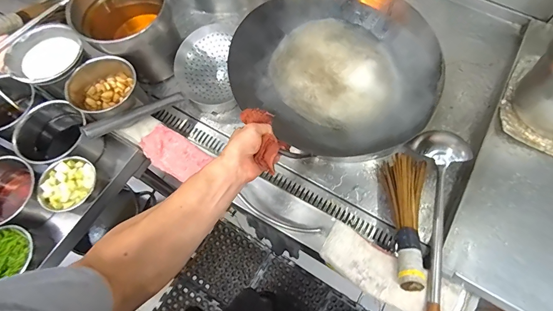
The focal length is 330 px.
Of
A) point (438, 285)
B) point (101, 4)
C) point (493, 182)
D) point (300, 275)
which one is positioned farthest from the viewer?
point (300, 275)

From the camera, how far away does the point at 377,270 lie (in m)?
0.651

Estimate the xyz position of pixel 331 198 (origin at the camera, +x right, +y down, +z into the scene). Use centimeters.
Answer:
(14.1, 10.9, 81.7)

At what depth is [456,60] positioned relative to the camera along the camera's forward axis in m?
0.919

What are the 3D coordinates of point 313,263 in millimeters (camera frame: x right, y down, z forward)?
(165, 473, 1427)

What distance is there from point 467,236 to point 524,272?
12.9 cm

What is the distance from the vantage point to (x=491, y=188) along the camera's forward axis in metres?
0.726

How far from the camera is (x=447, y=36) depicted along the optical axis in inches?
36.92

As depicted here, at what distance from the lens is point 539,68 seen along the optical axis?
70.9cm

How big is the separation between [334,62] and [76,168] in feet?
2.099

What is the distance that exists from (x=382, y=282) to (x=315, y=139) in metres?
0.315

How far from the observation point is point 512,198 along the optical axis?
0.710 meters

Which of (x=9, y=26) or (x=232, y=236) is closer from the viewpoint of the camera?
(x=9, y=26)

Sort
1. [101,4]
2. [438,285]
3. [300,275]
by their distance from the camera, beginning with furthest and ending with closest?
[300,275] > [101,4] > [438,285]

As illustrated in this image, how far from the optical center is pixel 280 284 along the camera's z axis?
1.408 meters

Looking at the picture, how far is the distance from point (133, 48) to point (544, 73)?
3.147 ft

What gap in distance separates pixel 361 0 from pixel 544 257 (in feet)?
2.340

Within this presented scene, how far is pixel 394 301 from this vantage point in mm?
632

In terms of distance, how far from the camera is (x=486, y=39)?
94.3 cm

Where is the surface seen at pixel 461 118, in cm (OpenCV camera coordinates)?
(50.8, -10.2, 86.2)

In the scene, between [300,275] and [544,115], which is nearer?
[544,115]

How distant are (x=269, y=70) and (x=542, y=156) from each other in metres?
0.682
